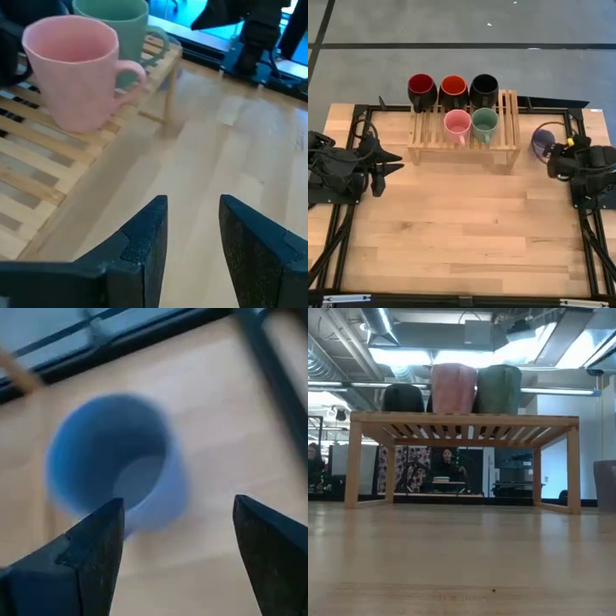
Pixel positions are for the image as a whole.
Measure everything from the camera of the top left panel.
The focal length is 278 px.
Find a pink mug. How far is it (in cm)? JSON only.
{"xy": [75, 72], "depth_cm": 24.8}
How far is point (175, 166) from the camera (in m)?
0.525
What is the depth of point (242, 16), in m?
0.526
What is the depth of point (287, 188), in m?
0.526
